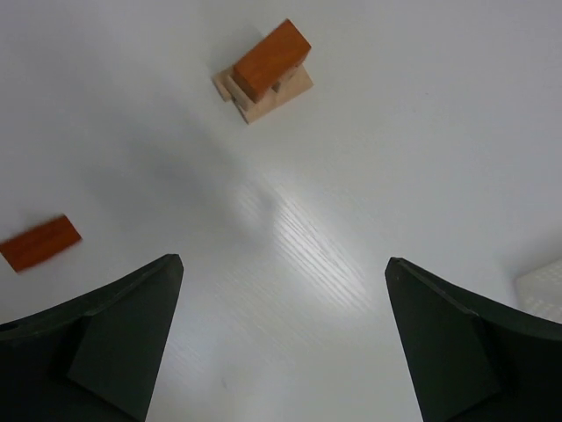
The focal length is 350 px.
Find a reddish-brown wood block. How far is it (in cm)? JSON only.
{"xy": [28, 250], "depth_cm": 29.4}
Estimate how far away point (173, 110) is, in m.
0.331
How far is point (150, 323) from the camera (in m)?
0.117
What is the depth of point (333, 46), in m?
0.350
